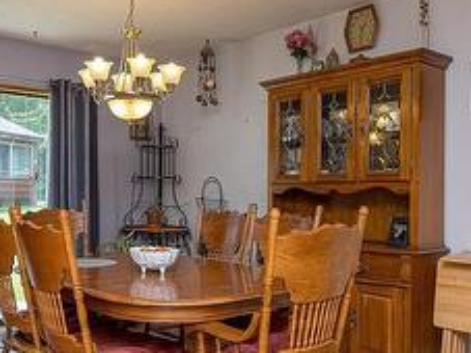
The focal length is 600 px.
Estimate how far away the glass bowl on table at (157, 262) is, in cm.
269.3
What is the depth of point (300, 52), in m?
4.141
